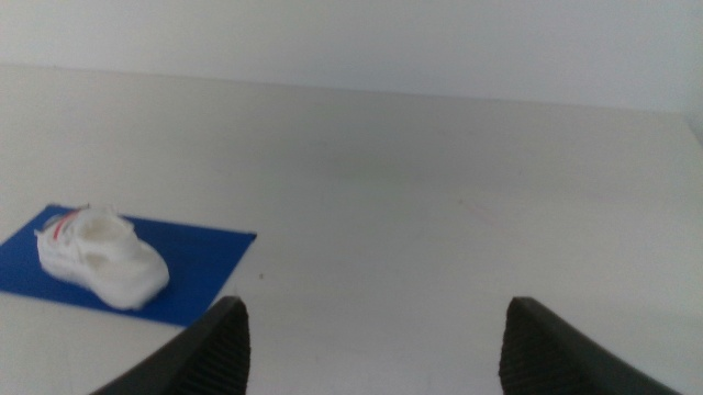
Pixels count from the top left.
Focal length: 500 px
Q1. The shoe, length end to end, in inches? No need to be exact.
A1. ~4 in.

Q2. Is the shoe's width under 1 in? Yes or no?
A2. No.

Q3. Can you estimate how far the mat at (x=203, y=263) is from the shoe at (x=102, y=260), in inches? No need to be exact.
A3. ~3 in.

